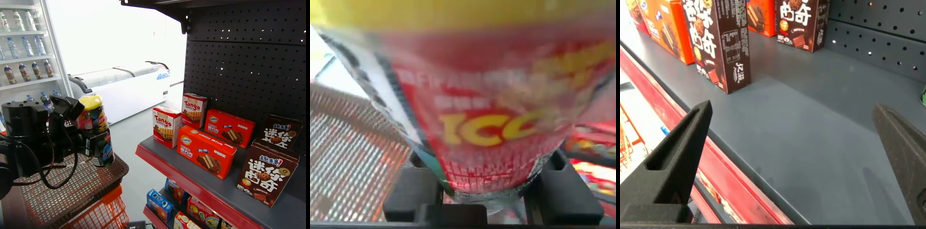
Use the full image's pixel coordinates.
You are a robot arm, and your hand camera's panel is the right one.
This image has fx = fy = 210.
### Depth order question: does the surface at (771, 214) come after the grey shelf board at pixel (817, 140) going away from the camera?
Nope

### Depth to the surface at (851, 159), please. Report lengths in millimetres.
232 millimetres

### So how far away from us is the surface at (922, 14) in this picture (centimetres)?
32.0 centimetres

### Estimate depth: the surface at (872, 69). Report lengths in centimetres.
38.5 centimetres

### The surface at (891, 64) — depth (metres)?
0.381 metres

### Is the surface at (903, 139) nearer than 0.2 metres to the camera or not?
Yep

